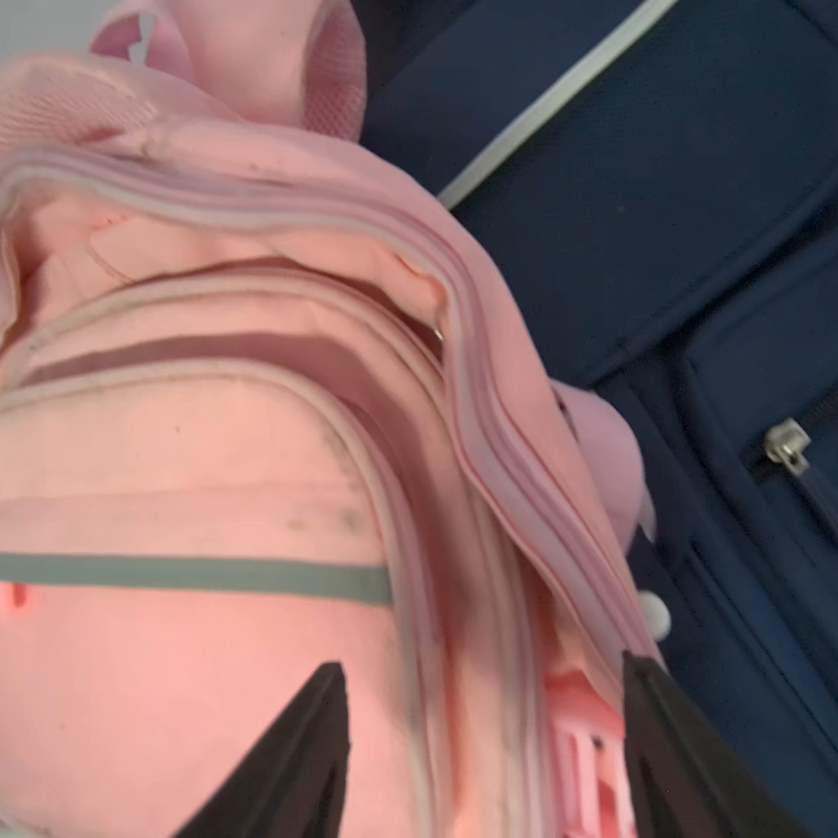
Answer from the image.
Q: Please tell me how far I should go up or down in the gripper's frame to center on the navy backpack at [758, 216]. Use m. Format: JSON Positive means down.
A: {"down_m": -0.073}
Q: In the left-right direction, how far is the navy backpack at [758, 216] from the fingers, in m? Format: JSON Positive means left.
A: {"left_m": -0.112}
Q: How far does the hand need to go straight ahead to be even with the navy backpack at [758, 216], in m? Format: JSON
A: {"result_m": 0.120}
